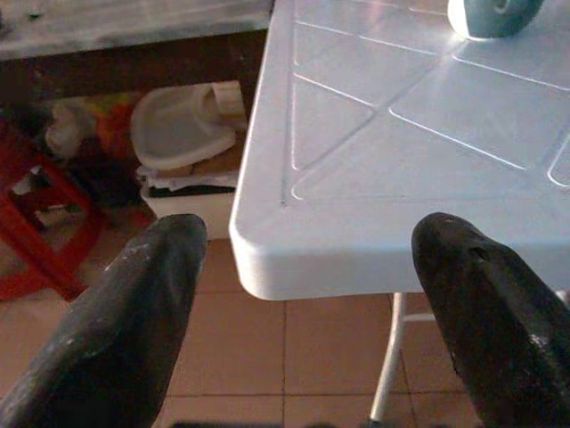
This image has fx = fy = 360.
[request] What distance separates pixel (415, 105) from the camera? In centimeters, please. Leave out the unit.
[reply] 25.3
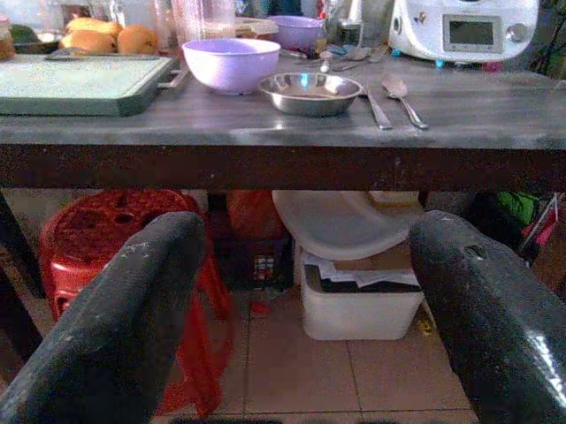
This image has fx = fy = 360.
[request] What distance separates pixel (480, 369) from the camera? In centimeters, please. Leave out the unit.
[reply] 6.8
